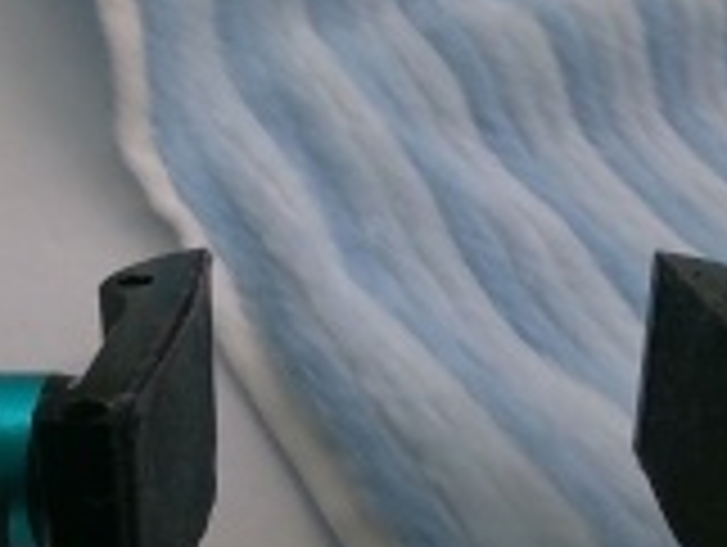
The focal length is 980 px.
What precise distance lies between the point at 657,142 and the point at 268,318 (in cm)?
8.6

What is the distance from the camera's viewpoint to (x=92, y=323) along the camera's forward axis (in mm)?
132

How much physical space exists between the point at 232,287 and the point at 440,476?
4.0cm

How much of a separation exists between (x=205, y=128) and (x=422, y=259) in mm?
41

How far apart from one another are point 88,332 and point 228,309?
0.020 meters

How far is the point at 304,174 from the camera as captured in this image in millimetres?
158

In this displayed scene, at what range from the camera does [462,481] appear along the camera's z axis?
0.428ft

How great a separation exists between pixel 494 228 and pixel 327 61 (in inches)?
1.74

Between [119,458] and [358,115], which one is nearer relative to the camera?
[119,458]

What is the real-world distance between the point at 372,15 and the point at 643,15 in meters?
0.052

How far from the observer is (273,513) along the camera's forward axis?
122 millimetres

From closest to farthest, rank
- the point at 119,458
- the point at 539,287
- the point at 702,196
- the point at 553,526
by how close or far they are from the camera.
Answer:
the point at 119,458 < the point at 553,526 < the point at 539,287 < the point at 702,196

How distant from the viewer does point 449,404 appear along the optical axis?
0.451 feet

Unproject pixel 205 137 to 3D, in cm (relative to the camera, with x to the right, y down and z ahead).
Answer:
(-2.6, -2.2, 15.7)

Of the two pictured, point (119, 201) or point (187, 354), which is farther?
point (119, 201)

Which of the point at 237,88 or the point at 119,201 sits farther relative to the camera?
the point at 237,88

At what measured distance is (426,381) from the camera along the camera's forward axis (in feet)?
0.455

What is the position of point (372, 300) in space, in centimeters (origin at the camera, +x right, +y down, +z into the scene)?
(0.1, 0.4, 14.5)

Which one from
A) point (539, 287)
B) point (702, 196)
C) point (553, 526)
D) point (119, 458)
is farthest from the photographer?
point (702, 196)

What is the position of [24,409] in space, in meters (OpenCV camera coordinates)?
(-0.027, 0.011, 0.077)

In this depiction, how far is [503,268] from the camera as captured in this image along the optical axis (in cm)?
15.5

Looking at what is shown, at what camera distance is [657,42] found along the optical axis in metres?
0.189

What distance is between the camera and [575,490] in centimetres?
13.4
